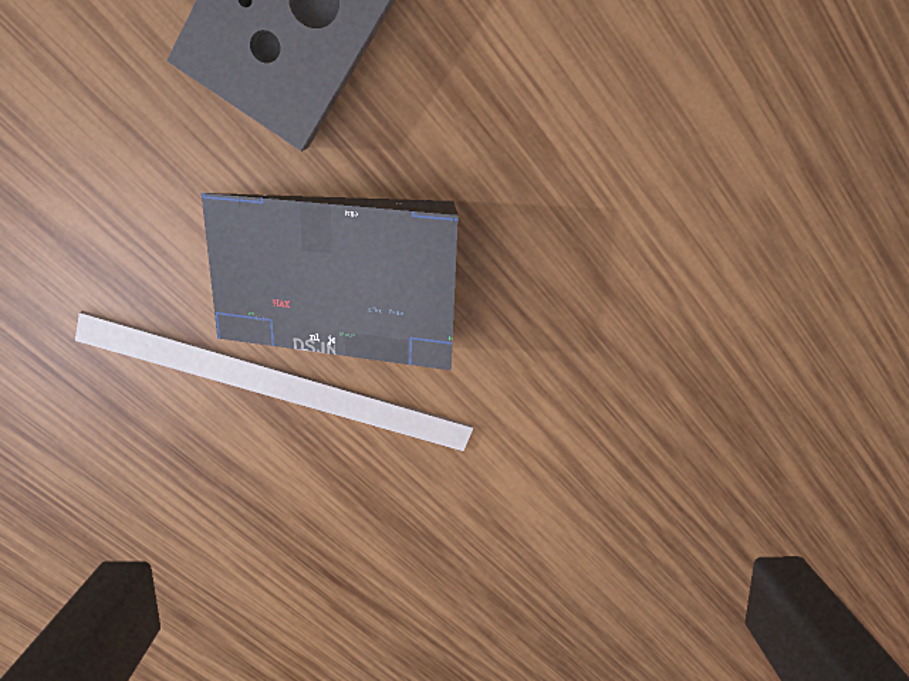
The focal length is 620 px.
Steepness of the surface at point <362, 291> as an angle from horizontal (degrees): 16
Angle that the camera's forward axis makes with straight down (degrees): 23
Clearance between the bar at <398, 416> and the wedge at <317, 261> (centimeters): 0.7
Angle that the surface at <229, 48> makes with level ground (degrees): 0
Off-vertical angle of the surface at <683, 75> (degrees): 90
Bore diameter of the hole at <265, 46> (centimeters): 1.2
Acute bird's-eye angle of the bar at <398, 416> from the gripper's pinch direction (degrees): 20
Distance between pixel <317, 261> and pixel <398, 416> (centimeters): 10.0
